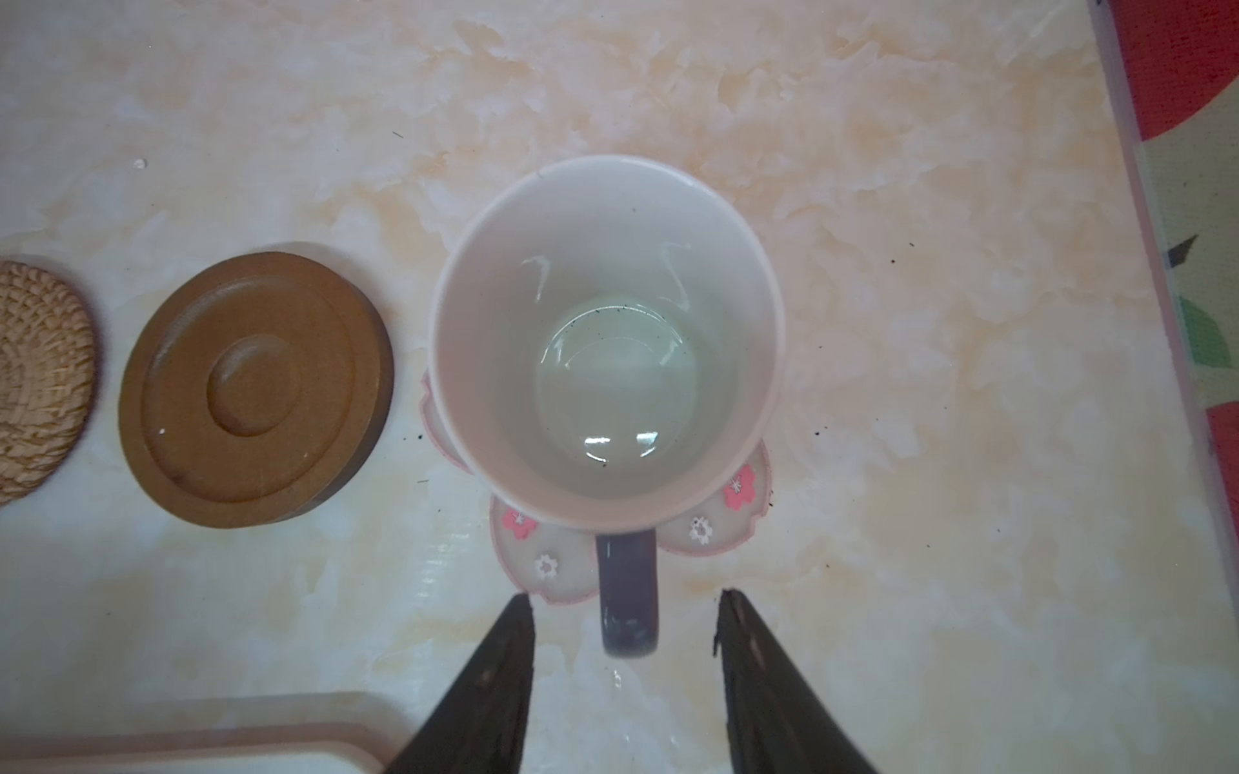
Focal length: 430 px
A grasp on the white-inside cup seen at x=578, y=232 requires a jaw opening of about 84 millimeters.
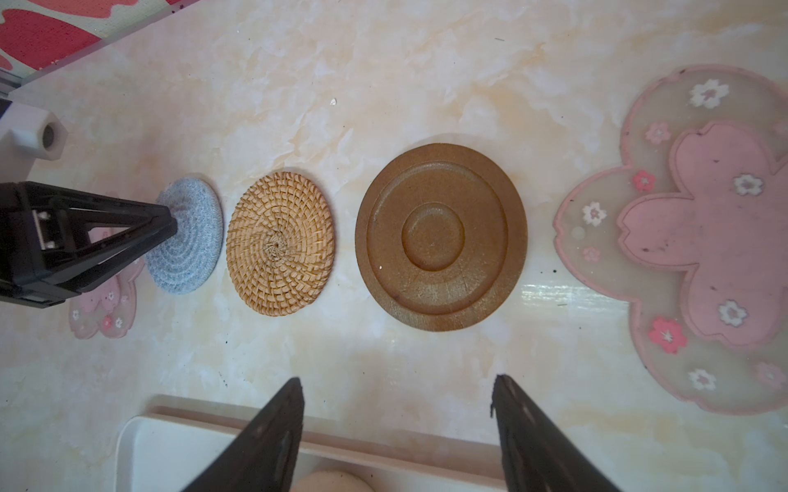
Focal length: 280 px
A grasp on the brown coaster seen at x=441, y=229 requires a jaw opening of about 107 millimeters.
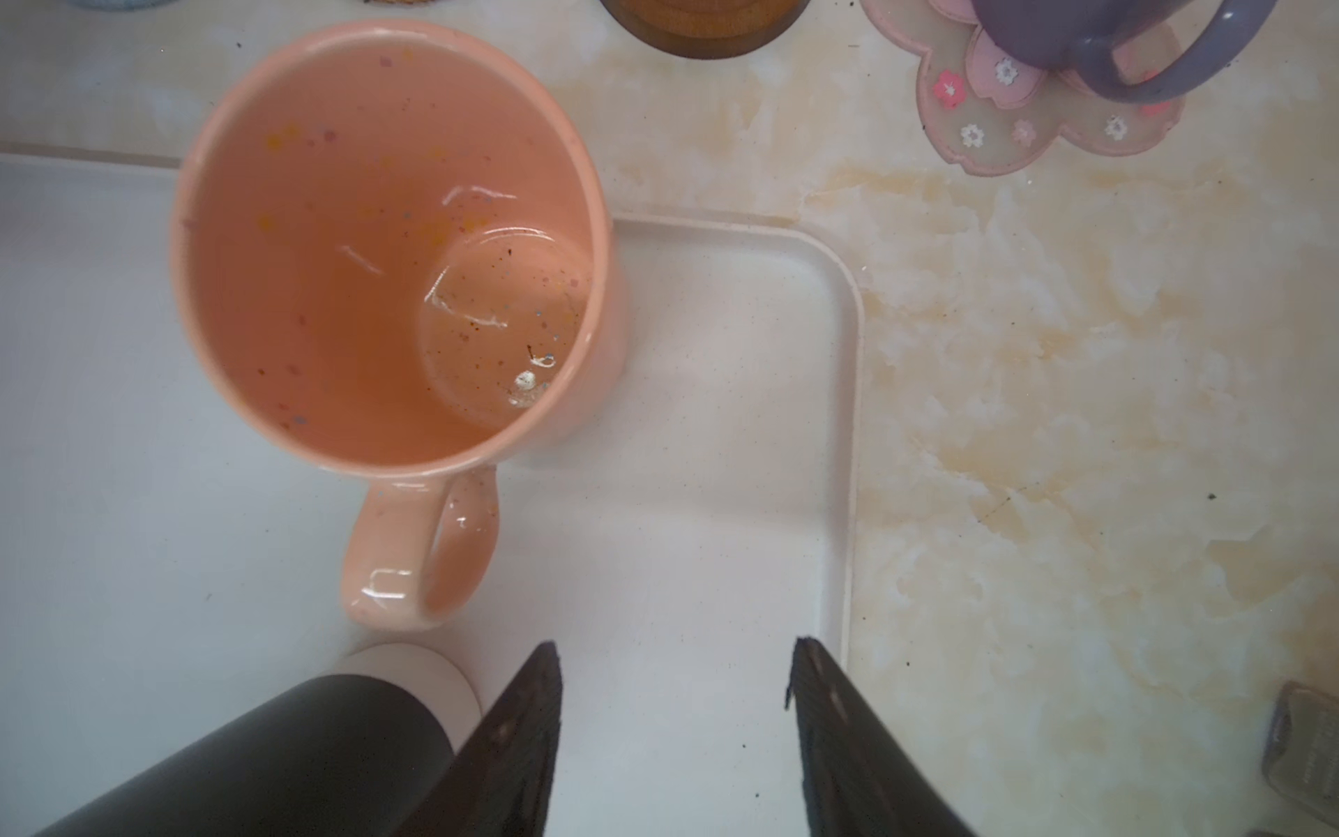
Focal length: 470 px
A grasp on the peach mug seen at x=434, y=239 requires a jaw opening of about 87 millimeters.
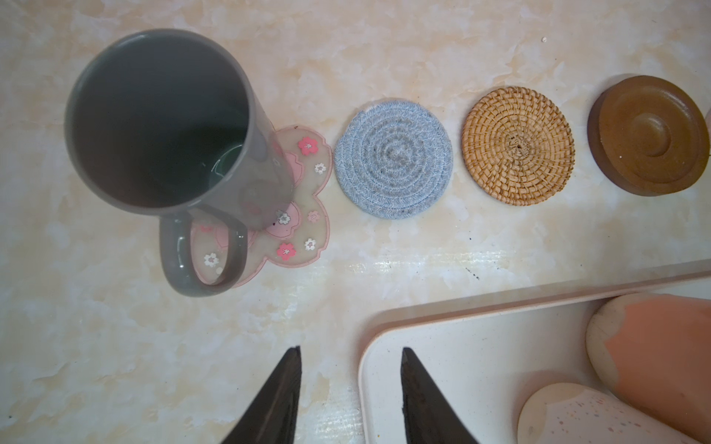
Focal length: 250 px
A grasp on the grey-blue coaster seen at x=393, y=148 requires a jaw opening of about 108 millimeters.
